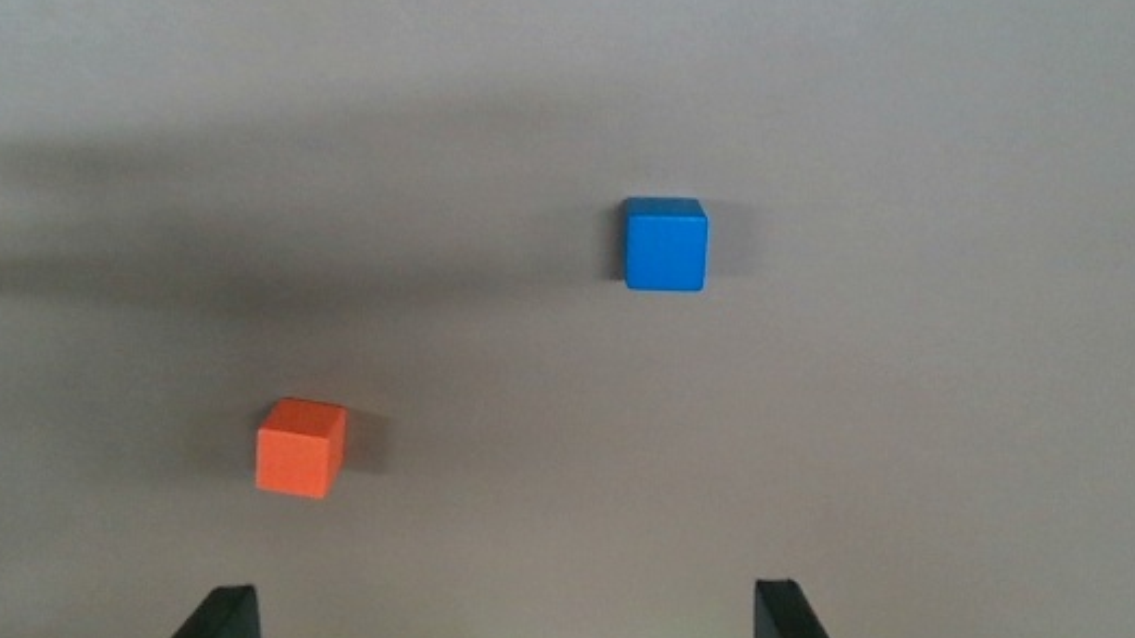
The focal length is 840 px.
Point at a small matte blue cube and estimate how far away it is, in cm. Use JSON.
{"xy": [667, 226], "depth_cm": 52.0}
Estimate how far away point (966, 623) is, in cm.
66.9
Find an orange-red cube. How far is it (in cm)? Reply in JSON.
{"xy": [304, 432], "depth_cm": 58.7}
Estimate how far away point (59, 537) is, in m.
0.68
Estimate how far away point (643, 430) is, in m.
0.62
